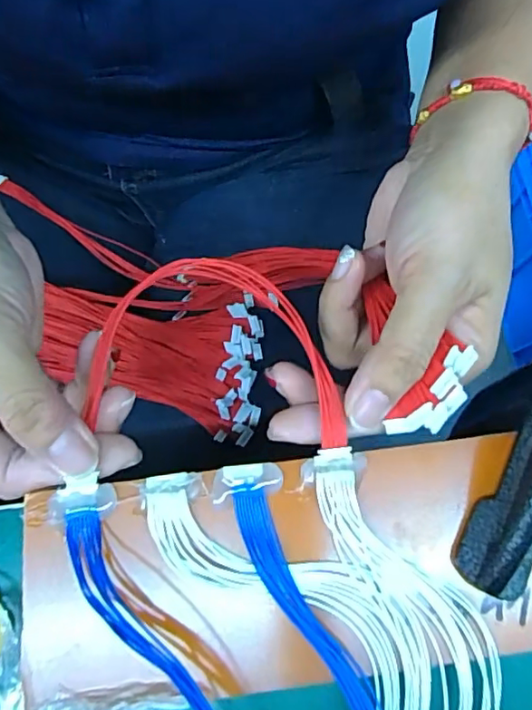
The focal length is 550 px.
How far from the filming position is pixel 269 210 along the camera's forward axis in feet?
1.202

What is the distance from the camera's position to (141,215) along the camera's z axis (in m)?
0.416

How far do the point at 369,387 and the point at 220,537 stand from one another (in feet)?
0.254

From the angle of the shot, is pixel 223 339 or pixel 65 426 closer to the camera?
pixel 65 426

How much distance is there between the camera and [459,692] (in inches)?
8.10

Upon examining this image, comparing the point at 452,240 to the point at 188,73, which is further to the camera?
the point at 188,73

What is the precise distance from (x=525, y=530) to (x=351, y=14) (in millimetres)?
212

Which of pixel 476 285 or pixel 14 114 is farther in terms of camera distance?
pixel 14 114

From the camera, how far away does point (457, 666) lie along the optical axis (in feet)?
0.679

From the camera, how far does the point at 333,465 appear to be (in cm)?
21.5

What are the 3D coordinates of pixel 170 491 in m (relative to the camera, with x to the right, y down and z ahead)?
(-0.035, 0.048, 0.213)

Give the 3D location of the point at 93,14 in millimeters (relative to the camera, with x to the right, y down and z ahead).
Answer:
(-72, -142, 212)

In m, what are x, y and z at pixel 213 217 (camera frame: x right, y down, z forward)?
(-0.036, -0.098, 0.377)

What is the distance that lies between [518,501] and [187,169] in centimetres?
28.2

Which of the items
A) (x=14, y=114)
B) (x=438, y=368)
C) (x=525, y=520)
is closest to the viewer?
(x=525, y=520)

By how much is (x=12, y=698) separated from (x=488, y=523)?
0.564 feet

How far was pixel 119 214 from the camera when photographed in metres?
0.414

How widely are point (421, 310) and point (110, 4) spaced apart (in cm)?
17.5

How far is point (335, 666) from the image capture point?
0.204 m

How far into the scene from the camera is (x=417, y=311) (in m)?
0.205

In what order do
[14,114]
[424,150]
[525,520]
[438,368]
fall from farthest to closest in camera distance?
[14,114] → [424,150] → [438,368] → [525,520]

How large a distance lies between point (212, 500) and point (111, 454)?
4.3 centimetres

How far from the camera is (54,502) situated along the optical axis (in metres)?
0.214
